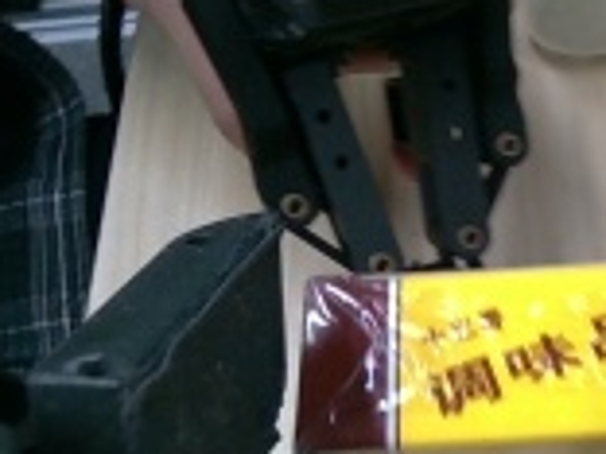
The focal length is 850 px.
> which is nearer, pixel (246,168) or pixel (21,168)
pixel (246,168)
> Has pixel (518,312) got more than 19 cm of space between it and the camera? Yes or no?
No.
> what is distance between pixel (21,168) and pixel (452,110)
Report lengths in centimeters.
23.1
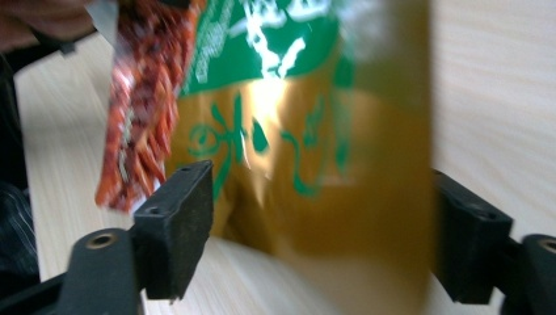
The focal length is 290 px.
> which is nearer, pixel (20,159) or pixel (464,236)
pixel (464,236)
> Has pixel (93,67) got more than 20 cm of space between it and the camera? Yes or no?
Yes.
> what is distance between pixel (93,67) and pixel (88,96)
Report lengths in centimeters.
7.6
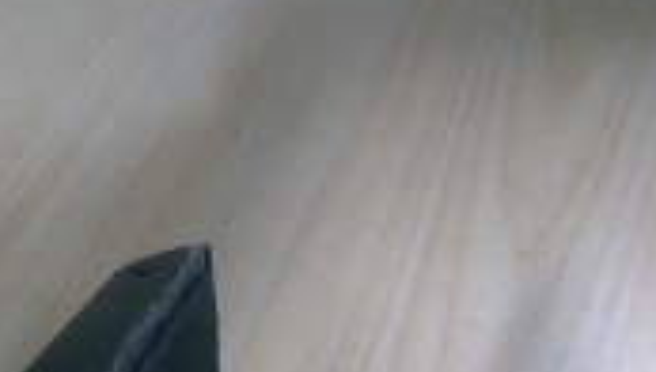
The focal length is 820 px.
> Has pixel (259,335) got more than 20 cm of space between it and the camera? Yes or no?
No.
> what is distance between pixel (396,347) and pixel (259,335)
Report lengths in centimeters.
2.2
